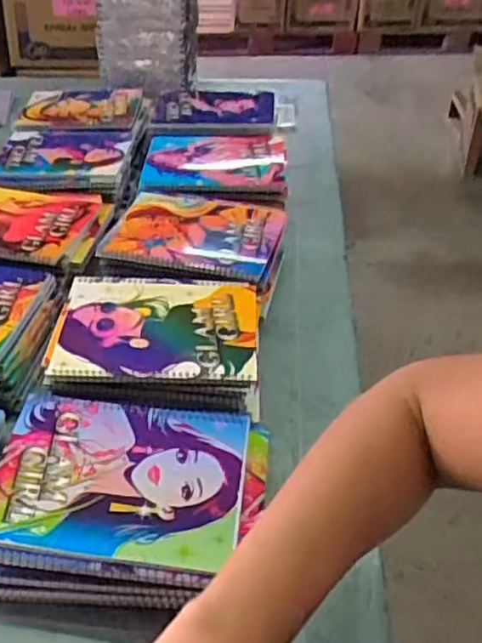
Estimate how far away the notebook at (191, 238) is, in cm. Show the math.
Opposite edges: (111, 227), (276, 249)
Physical span ≈ 20.1 cm
Span in pixels = √((276 - 111)² + (249 - 227)²) = 166 px
Focal length ≈ 670 px
Depth = focal length × physical span / span in pixels = 670 × 20.1 / 166 = 81.1 cm
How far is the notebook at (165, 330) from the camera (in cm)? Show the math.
Opposite edges: (53, 330), (258, 335)
Physical span ≈ 20.5 cm
Span in pixels = √((258 - 53)² + (335 - 330)²) = 205 px
Depth = focal length × physical span / span in pixels = 670 × 20.5 / 205 = 67.0 cm
